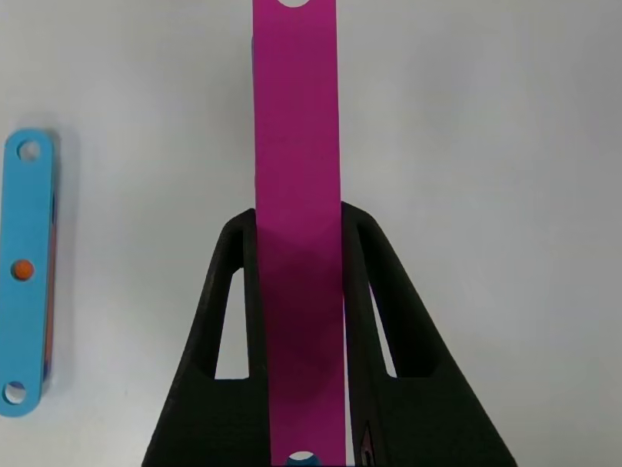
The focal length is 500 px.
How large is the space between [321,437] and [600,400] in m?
0.182

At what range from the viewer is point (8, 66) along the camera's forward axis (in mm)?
213

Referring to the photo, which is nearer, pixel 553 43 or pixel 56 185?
pixel 56 185

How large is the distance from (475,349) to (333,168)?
0.501ft

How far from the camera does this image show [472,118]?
0.252 metres

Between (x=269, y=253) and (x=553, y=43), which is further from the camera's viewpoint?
(x=553, y=43)

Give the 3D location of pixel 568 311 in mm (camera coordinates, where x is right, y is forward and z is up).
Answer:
(122, 251, -37)

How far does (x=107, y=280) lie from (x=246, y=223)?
11.6 cm

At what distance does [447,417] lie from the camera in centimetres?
8.1

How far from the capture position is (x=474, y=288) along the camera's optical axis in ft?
0.800

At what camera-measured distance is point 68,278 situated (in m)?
0.210

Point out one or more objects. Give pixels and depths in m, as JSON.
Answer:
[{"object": "glossy pink strip", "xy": [295, 155], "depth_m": 0.124}]

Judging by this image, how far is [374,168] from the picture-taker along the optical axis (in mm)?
241

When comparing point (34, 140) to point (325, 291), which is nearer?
point (325, 291)

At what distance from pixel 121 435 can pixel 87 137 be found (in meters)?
0.133

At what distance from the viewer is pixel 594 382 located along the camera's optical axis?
25.0 centimetres

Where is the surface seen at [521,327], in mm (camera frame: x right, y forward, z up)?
(98, 246, -45)

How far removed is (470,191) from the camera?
0.814 feet
